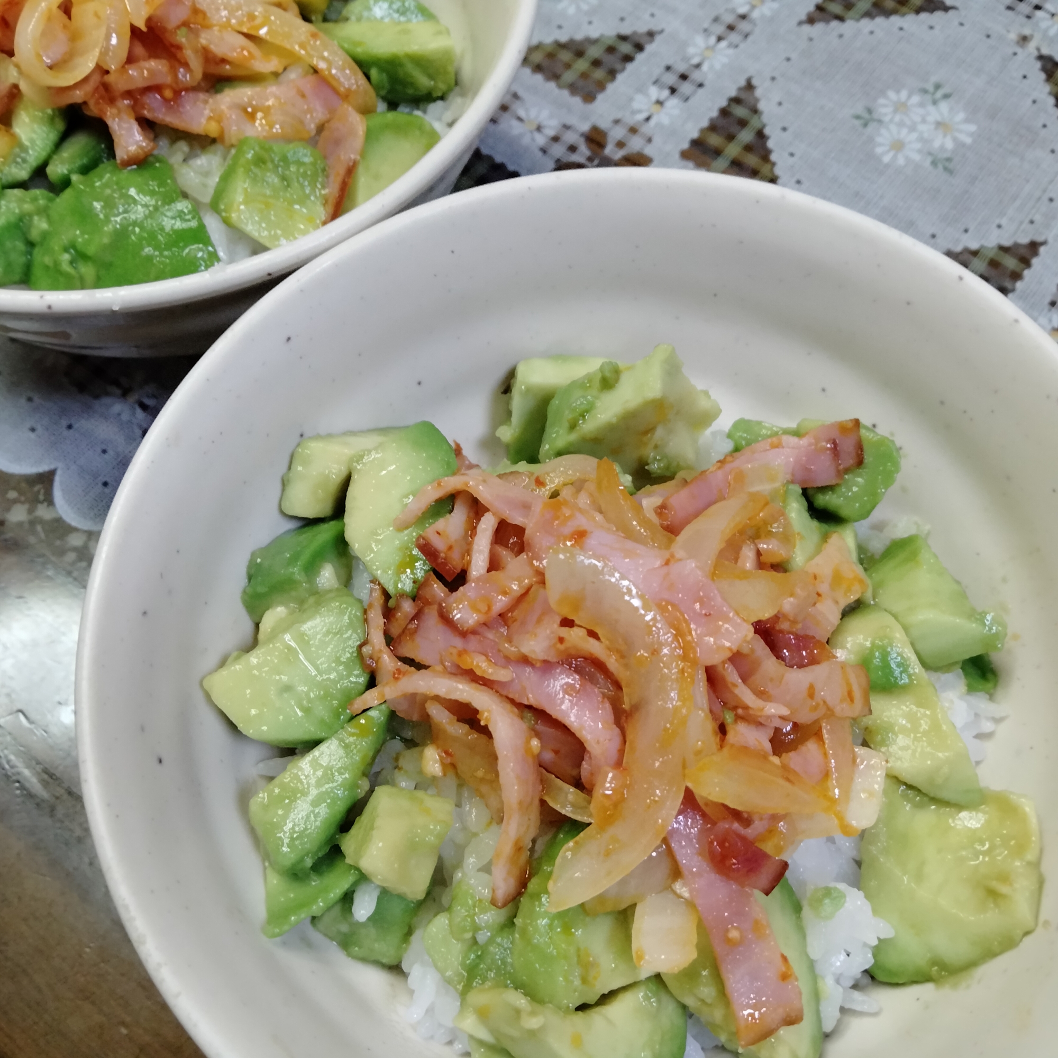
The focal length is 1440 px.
Give your best guess for how wide the pink bacon piece at (x=735, y=934) is.
=> 0.9 cm
Can I get the width of the avocado chunk at (x=949, y=880)?
a: 1.5 cm
b: 3.3 cm
=> b
how long is the pink bacon piece at (x=735, y=934)
a: 0.6 cm
b: 2.1 cm
c: 3.8 cm
d: 1.1 cm
=> c
Work out how far the avocado chunk at (x=949, y=880) is from the camera's viewpoint.
a: 13.0 cm
b: 24.1 cm
=> b
